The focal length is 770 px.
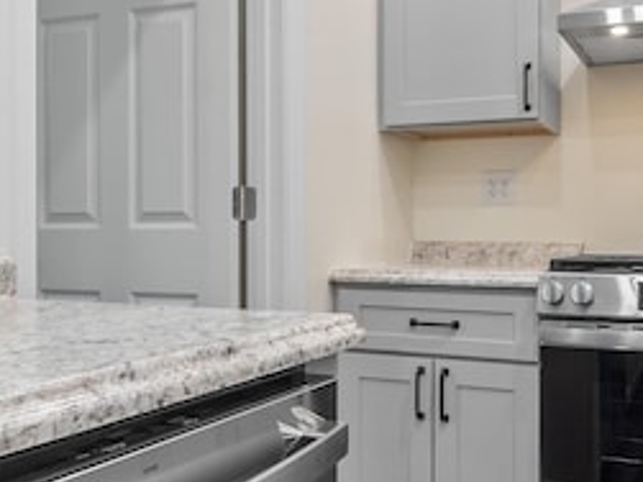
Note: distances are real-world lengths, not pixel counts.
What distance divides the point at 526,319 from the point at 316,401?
1369mm

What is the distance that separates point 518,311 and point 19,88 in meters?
1.32

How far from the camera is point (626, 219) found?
8.42 feet

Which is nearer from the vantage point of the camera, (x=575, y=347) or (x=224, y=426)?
(x=224, y=426)

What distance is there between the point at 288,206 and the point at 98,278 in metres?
0.65

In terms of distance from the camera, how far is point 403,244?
2.93m

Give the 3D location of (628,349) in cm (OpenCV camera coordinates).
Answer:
(79, 28, 187)

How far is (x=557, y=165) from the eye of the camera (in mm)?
2716

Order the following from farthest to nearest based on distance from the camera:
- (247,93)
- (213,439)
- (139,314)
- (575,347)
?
(247,93) → (575,347) → (139,314) → (213,439)

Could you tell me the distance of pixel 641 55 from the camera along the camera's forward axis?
8.12ft

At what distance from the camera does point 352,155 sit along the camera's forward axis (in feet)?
8.50

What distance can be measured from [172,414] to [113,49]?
199cm

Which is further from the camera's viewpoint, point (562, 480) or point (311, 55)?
point (311, 55)

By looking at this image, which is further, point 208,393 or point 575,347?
point 575,347

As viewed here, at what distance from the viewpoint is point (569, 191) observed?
8.82 ft

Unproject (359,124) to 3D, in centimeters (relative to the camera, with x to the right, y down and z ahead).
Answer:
(14, -39, 264)

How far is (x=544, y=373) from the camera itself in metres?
2.00

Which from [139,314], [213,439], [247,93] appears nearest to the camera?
[213,439]

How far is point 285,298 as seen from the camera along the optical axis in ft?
7.33

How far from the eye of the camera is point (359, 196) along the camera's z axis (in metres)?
2.63

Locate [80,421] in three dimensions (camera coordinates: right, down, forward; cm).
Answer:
(-16, 13, 56)

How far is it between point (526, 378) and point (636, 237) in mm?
795

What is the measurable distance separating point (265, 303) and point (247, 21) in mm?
804
